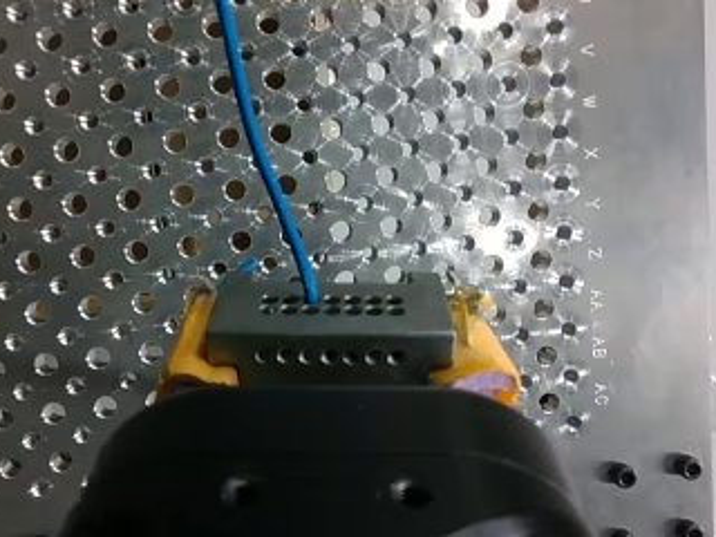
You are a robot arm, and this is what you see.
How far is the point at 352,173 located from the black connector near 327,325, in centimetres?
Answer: ~15.2 cm
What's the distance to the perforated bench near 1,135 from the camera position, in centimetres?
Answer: ~24.4 cm
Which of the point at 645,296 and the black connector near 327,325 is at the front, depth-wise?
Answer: the black connector near 327,325
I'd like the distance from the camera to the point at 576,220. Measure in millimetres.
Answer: ~277 mm
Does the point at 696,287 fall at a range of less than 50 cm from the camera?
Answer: yes
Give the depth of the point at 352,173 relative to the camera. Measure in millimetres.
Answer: ~263 mm
